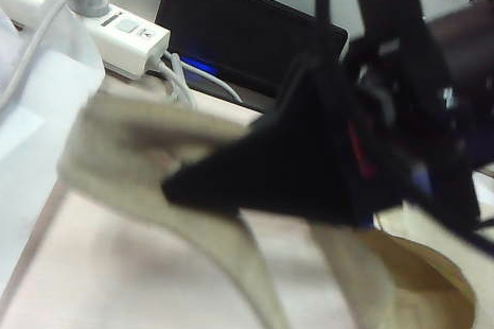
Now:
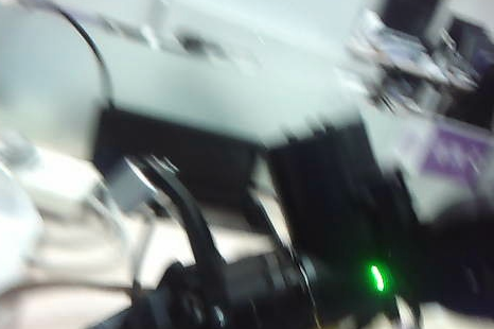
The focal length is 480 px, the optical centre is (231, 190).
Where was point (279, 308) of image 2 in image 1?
moved
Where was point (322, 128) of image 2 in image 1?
moved
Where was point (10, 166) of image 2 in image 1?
[76, 10]
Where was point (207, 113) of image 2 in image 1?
out of view
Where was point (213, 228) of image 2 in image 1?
hidden
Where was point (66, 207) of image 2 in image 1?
[132, 64]
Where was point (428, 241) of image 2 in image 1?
moved
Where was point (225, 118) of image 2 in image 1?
out of view
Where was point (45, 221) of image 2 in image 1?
[108, 78]
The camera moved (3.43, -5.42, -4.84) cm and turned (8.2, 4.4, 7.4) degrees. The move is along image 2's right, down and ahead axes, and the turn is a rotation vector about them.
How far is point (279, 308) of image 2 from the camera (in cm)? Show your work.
In image 1: it moved, so can't triangulate
Depth ≈ 26.7 cm
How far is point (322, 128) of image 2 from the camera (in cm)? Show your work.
In image 1: it moved, so can't triangulate
Depth ≈ 25.8 cm
